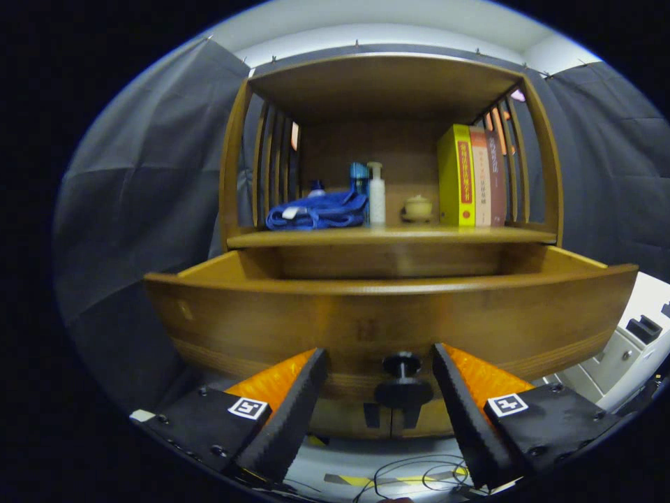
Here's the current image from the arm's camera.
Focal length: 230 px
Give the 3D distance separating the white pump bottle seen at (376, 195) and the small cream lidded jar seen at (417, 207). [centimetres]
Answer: Around 12 centimetres.
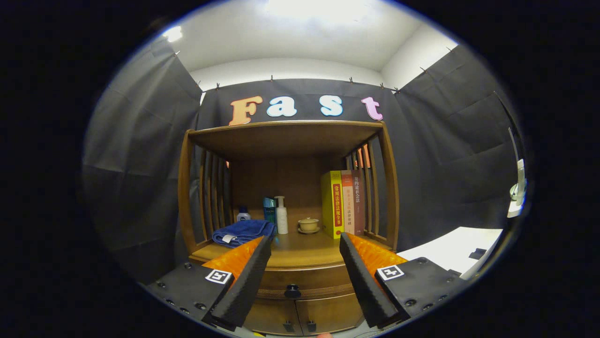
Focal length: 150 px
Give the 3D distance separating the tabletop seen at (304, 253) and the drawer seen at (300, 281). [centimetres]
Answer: Around 10 centimetres.
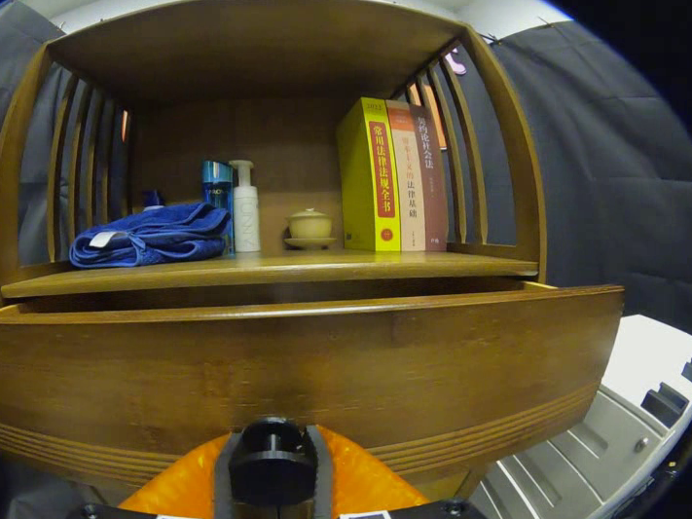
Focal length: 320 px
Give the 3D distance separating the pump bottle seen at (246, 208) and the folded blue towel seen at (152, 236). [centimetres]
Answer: Around 25 centimetres.
